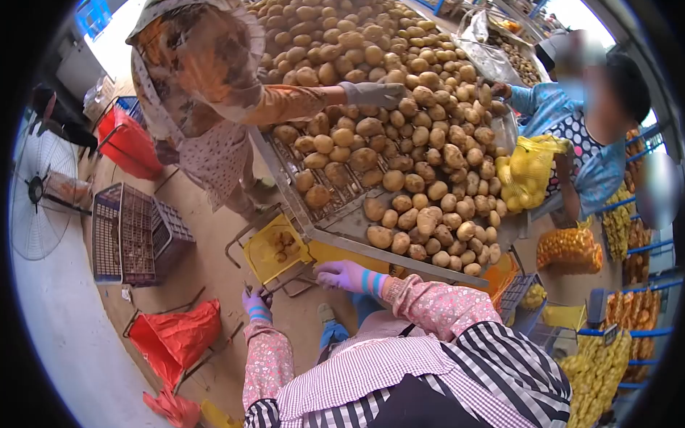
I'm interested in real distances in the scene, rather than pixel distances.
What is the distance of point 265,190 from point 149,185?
2.944 ft

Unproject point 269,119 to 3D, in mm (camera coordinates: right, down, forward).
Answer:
(-153, -196, 419)

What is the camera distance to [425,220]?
21.31 inches

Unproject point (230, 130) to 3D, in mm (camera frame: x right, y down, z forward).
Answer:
(-310, -230, 534)

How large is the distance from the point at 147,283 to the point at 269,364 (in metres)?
1.014

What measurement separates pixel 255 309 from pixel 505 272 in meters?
0.907

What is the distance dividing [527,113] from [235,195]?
122.4 centimetres

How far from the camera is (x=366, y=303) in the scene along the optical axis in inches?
38.73

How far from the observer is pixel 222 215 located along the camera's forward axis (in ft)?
4.097

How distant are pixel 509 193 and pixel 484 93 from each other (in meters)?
0.336

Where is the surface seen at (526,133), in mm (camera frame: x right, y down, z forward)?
(696, -310, 592)

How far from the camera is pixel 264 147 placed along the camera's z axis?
1.811 feet

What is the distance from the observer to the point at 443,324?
35.5 cm

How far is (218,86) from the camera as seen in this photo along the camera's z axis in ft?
0.980

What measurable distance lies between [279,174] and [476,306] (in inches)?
20.40

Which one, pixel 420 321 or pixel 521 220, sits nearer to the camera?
pixel 420 321

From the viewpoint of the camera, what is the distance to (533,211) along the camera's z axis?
640 mm

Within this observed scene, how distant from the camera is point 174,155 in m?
0.442

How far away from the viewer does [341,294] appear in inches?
52.70
